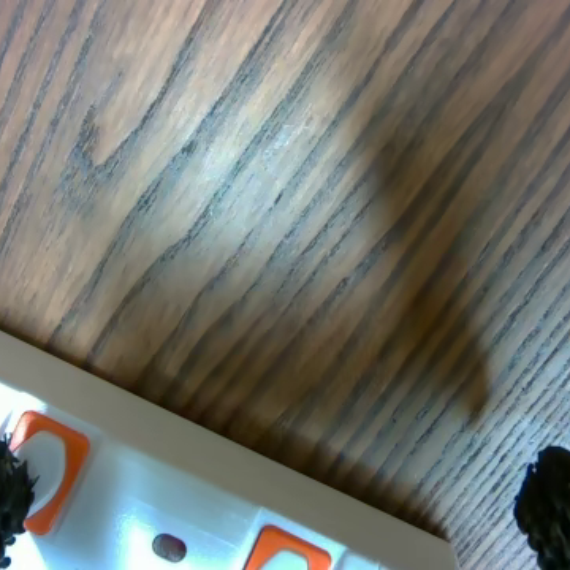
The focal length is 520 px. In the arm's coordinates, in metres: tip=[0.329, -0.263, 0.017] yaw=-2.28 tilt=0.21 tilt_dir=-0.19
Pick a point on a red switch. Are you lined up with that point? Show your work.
Red switch: pixel (43, 459)
Spot straight below the gripper: (296, 409)
Offset right in the image ~ -0.049 m
Offset up in the image ~ -0.004 m
Image right, in the arm's axes = (cos(yaw), sin(yaw)) = (cos(-2.28), sin(-2.28)) = (-0.651, -0.759)
Image up, in the arm's axes = (-sin(yaw), cos(yaw)) = (0.759, -0.651)
Move = offset right * image right + offset up * image up = -0.049 * (-0.651, -0.759) + (-0.004) * (0.759, -0.651) = (0.029, 0.040) m
New position = tip + move = (0.329, -0.263) + (0.029, 0.040) = (0.358, -0.223) m
Length of the move = sqrt(0.029**2 + 0.040**2) = 0.049 m
Lined up (within 0.02 m)? 0.049 >= 0.02, so no
